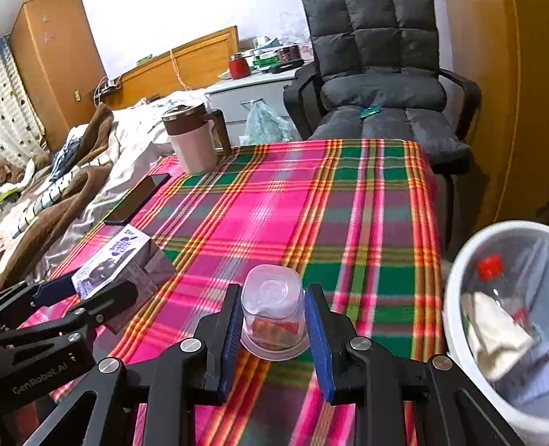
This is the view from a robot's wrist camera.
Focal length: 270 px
Q: Which is further into the scene, the point at (x=139, y=6) or the point at (x=98, y=193)?
A: The point at (x=139, y=6)
Q: Which one is farther, camera-wise: the point at (x=196, y=420) or the point at (x=62, y=371)?
A: The point at (x=196, y=420)
Q: Which one is more in the foreground, the point at (x=105, y=36) or the point at (x=186, y=107)?
A: The point at (x=186, y=107)
Q: Distance of the point at (x=139, y=6) relative to the point at (x=105, y=36)? Answer in cm. A rough figure will do.
A: 52 cm
Q: how far away is the point at (x=159, y=241) from the camera in this shot
Answer in cm. A rough figure will do.
A: 38 cm
Q: how far is the point at (x=159, y=241) from the point at (x=196, y=420) in real life
Answer in cm. A rough figure will do.
A: 27 cm
